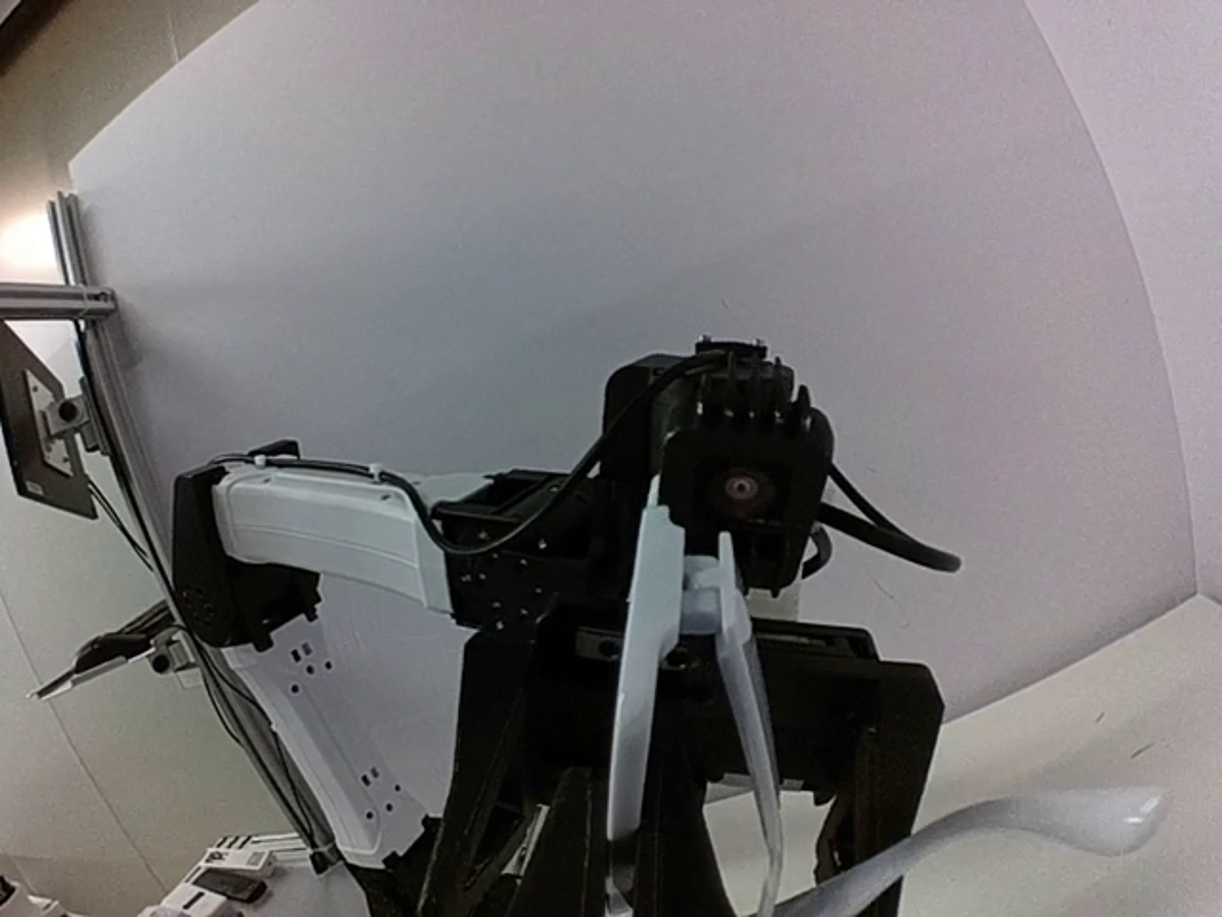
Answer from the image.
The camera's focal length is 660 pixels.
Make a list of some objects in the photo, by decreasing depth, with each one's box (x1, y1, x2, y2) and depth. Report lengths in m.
1. aluminum frame: [0, 193, 340, 871], 0.582 m
2. black monitor: [0, 321, 97, 520], 0.550 m

